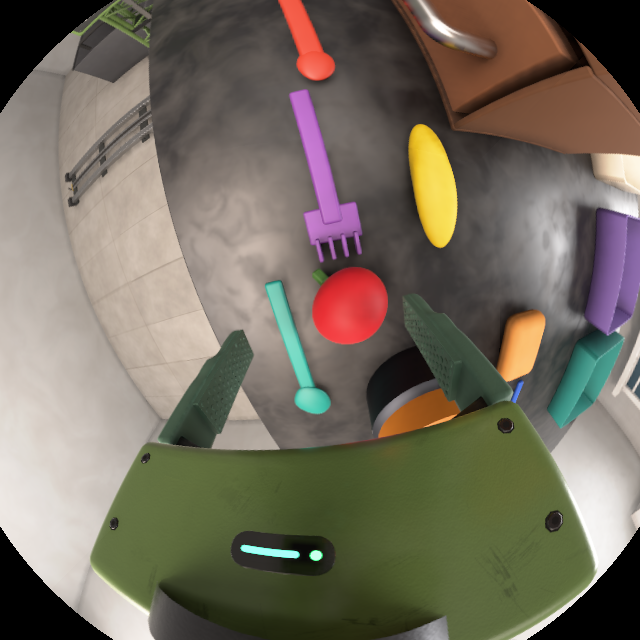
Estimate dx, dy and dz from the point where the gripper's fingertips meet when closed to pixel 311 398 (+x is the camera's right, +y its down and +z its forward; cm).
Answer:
(-1.1, 8.0, 9.2)

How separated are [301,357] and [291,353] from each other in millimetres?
11

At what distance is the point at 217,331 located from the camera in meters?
0.217

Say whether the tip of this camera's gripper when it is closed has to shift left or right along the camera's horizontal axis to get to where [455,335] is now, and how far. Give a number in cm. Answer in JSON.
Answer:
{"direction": "right", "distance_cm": 5.5}

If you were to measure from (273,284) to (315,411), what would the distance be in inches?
5.93

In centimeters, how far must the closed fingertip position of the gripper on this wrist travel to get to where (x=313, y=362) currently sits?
9.2

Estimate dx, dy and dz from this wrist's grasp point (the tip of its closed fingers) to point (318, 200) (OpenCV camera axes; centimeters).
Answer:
(-0.3, -9.5, 1.1)

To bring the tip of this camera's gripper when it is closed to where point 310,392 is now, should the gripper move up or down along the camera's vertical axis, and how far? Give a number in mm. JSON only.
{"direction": "down", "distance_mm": 72}

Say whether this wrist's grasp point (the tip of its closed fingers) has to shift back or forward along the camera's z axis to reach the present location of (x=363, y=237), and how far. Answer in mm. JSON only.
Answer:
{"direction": "forward", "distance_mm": 28}

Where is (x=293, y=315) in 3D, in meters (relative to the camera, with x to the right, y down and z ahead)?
(-0.024, -0.004, 0.207)

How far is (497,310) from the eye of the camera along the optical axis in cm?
19.7

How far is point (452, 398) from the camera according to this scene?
0.265 feet

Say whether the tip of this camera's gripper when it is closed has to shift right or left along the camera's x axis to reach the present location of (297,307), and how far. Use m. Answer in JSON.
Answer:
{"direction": "left", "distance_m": 0.022}

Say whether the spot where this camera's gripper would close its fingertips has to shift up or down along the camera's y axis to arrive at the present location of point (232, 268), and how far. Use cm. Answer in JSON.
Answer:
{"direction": "up", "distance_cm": 5.0}

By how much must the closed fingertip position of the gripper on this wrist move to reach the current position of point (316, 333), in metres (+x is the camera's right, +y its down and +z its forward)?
(-0.005, 0.008, 0.068)

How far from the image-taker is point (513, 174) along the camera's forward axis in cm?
13.3

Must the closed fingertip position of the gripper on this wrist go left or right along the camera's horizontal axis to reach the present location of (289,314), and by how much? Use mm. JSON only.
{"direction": "left", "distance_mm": 29}

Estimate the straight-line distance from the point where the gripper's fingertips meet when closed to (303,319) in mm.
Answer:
65

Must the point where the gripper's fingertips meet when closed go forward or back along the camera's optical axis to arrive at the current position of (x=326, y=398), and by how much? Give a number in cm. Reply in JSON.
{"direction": "forward", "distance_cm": 9.5}
